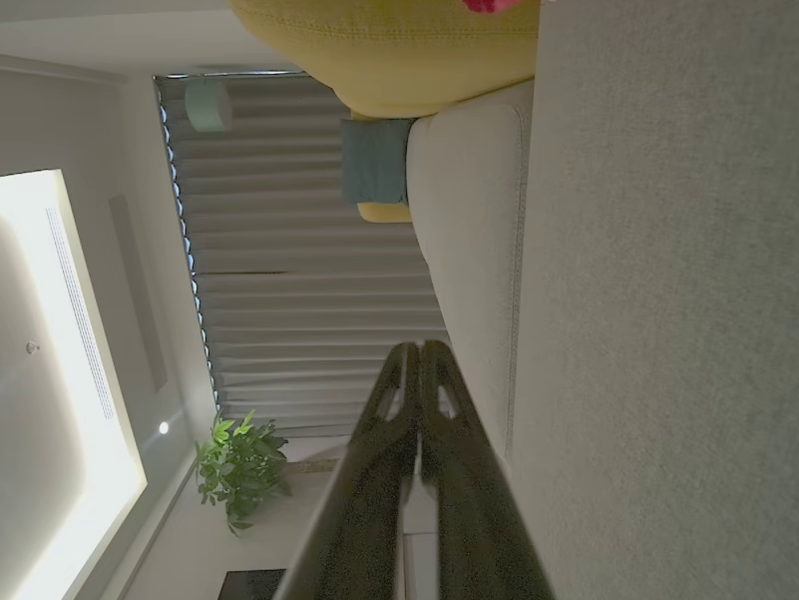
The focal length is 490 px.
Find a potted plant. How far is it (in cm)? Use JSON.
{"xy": [239, 456], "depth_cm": 350.6}
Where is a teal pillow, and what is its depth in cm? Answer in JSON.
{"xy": [372, 140], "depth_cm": 271.2}
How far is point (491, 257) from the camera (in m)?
0.676
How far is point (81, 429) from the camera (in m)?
3.144
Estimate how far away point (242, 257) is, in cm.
390.1
